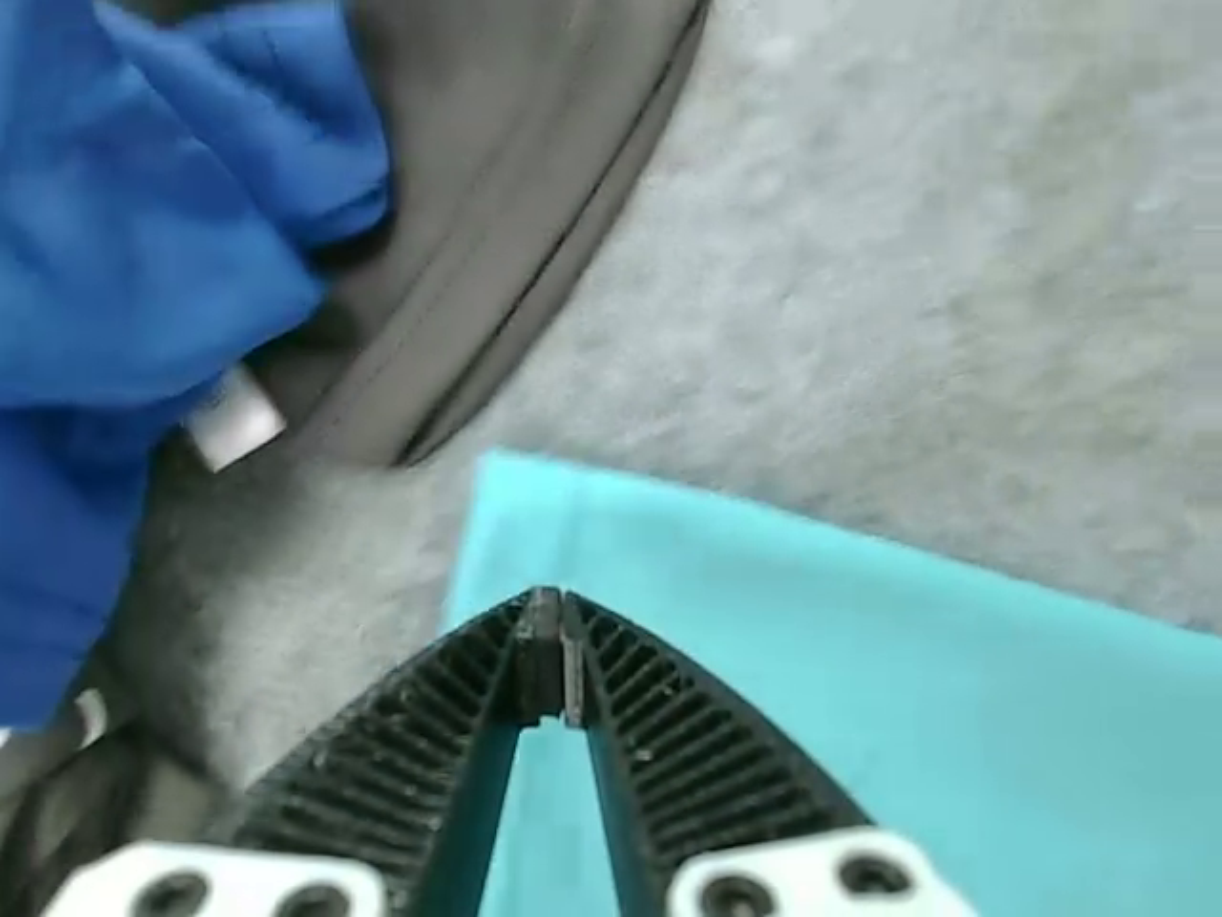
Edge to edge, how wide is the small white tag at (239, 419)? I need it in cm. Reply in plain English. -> Approximately 1.5 cm.
